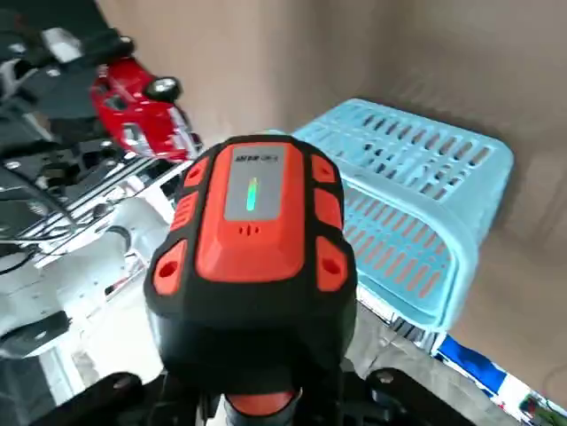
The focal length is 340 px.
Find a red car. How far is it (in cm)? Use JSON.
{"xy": [133, 99], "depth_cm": 18.5}
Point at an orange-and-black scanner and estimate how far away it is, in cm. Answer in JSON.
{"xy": [251, 283], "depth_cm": 9.9}
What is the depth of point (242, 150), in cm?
14.8
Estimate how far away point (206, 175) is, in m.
0.14
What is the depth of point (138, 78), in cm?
18.7
